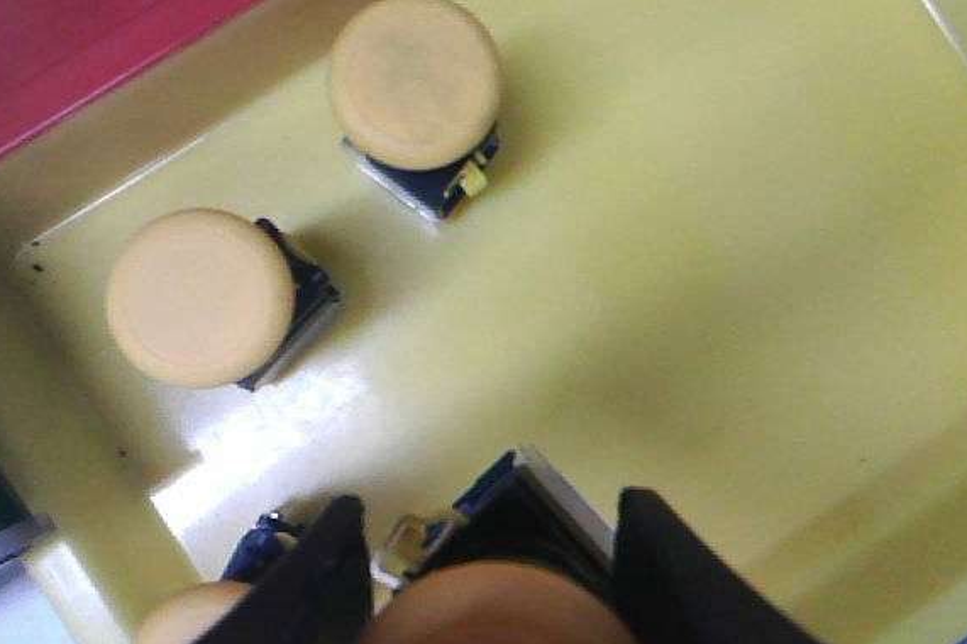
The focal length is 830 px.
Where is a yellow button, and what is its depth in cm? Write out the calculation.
Pixel: (414, 72)
Edges: (331, 82), (500, 82)
Size in the image = 500 − 331 = 169 px
True size ≈ 3.8 cm
Depth = focal length × true size / size in the image = 830 × 3.8 / 169 = 18.7 cm
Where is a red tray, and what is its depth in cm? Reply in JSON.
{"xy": [60, 21], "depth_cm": 25.6}
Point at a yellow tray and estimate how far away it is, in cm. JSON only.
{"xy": [737, 283], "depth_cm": 26.2}
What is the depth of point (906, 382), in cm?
26.3
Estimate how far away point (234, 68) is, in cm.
24.2
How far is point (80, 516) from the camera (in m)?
0.229
